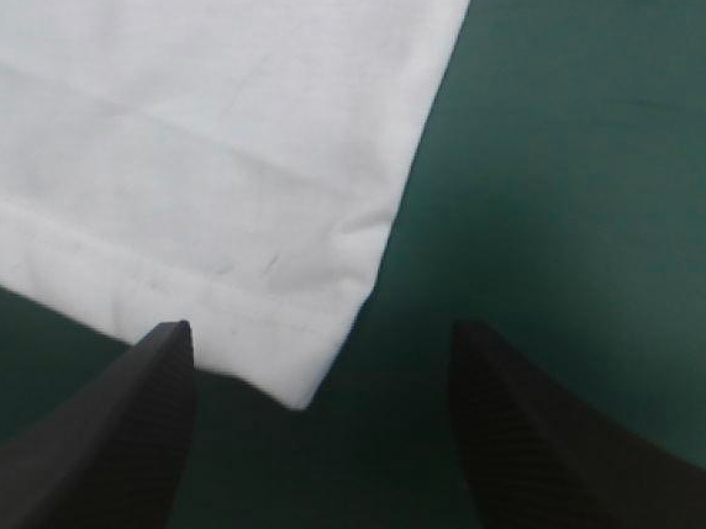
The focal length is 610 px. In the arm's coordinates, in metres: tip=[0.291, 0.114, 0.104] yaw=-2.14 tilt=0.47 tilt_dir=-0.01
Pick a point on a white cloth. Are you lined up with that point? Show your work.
White cloth: pixel (169, 127)
Going straight down, the gripper lands at: (344, 339)
Error right in the picture ≈ -0.049 m
Error up in the picture ≈ 0.053 m
Picture right, in the arm's axes = (cos(yaw), sin(yaw)) = (cos(-2.14), sin(-2.14)) = (-0.539, -0.842)
Picture up, in the arm's axes = (-sin(yaw), cos(yaw)) = (0.842, -0.539)
Move = error right × picture right + error up × picture up = -0.049 × (-0.539, -0.842) + 0.053 × (0.842, -0.539) = (0.071, 0.013) m
Goal = tip + move = (0.291, 0.114) + (0.071, 0.013) = (0.362, 0.127) m
Length of the move = √(0.071² + 0.013²) = 0.072 m
Lined up (within 0.02 m)? 0.072 ≥ 0.02, so no
